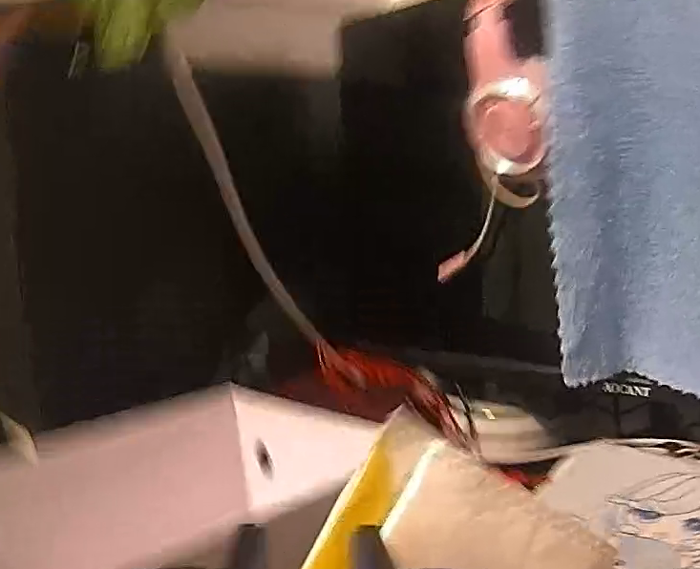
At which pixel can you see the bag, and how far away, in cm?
[467,531], 17.8 cm

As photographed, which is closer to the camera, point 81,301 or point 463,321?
point 81,301

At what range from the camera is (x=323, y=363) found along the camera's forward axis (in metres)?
0.624

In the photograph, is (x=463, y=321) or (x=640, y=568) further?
(x=463, y=321)

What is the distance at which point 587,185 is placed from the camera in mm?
487

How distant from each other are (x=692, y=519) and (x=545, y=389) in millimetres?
211

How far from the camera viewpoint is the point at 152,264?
0.594m

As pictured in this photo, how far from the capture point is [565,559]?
7.15 inches

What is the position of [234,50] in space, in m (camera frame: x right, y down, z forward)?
(-0.109, -0.230, 0.659)

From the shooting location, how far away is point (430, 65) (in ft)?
2.043

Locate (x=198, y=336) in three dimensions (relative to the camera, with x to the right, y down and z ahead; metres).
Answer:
(-0.134, 0.045, 0.620)

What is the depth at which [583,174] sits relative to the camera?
486mm

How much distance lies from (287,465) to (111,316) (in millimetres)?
199

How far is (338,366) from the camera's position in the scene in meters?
0.633

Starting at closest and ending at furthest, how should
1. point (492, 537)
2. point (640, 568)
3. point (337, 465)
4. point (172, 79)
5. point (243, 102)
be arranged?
1. point (492, 537)
2. point (640, 568)
3. point (337, 465)
4. point (172, 79)
5. point (243, 102)

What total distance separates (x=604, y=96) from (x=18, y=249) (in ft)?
1.507

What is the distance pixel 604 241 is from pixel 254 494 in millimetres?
333

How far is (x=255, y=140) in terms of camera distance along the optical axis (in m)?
0.666
